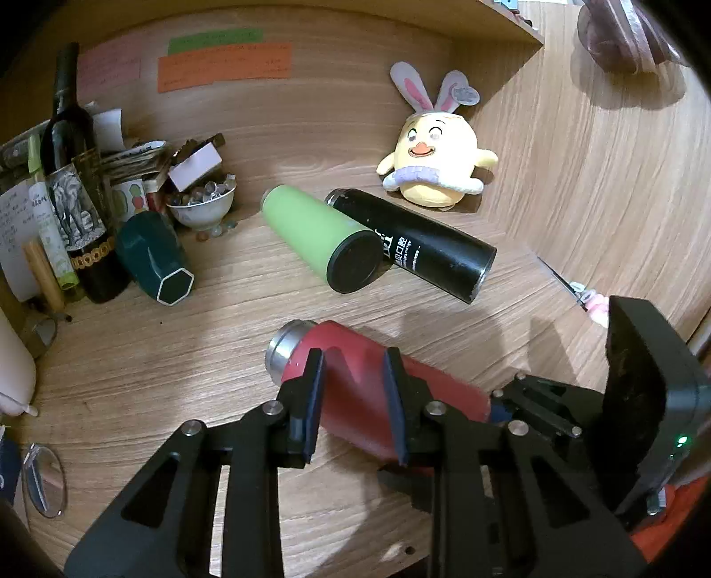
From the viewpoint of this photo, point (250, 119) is 35 cm away.
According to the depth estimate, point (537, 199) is 36 cm from the camera.
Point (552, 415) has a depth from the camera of 12 cm.
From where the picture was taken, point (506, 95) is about 33 cm away.
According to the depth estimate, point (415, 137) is 40 cm from the camera.
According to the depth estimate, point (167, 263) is 21 cm from the camera.
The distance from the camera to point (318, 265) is 25 cm.
